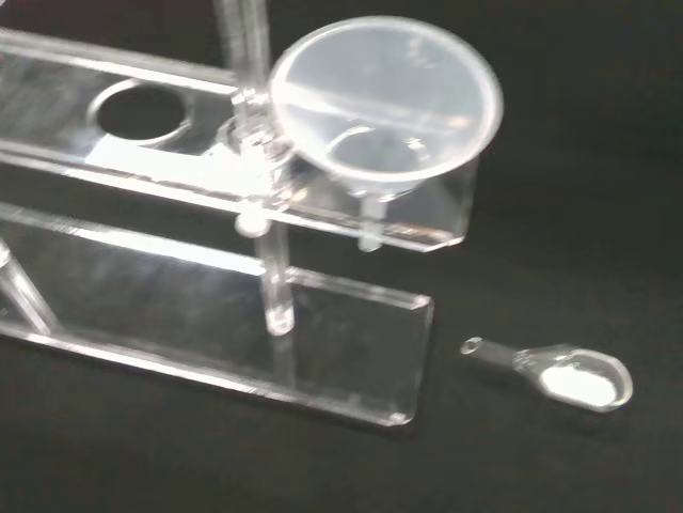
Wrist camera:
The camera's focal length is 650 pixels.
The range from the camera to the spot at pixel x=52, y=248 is 18.8 in.
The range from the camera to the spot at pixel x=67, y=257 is 18.7 in.
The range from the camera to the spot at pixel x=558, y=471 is 15.7 in.
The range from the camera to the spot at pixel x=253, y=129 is 11.6 in.
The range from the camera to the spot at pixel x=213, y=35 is 24.5 in.
